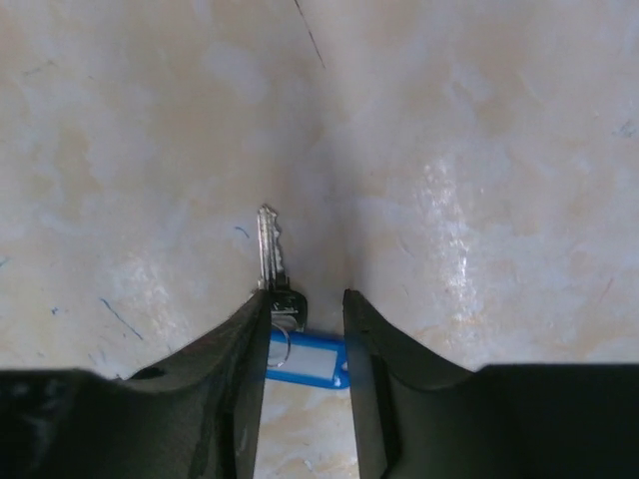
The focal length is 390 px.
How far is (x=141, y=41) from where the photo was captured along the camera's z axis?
5.32 inches

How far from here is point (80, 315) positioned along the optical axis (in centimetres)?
16.2

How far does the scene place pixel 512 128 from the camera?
0.439 ft

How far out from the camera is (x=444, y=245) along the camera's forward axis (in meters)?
0.145

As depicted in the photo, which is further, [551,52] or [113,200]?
[113,200]

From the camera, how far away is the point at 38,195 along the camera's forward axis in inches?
5.95

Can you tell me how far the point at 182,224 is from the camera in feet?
0.492

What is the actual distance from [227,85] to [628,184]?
145mm

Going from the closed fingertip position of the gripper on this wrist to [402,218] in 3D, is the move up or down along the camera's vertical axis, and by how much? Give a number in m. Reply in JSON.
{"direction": "up", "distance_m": 0.029}

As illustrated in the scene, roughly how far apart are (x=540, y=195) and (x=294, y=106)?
0.093m

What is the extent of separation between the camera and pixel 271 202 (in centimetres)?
14.6

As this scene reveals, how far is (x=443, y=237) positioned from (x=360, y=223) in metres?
0.031

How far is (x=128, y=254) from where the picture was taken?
15.4 centimetres

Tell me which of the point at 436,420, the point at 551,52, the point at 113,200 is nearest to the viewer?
the point at 436,420

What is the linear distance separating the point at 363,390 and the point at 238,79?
110 millimetres

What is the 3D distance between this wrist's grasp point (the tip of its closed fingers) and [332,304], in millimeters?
11

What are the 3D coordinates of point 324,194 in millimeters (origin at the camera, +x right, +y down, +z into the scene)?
(2, -18, 144)

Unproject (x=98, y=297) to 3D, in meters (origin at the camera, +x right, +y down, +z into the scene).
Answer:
(-0.091, 0.023, 0.160)

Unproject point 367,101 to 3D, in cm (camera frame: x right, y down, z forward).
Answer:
(1.7, -4.9, 13.5)

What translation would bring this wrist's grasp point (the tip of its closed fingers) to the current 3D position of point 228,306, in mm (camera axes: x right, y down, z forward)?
(-33, 6, 8)

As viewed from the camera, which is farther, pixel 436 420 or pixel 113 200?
pixel 113 200

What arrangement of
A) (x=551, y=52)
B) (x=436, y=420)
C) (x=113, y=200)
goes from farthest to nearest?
(x=113, y=200)
(x=551, y=52)
(x=436, y=420)

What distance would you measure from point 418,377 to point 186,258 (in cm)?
11.2

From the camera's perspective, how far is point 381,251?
0.483ft

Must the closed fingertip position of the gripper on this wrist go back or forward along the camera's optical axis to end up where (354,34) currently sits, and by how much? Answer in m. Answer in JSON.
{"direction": "back", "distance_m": 0.019}
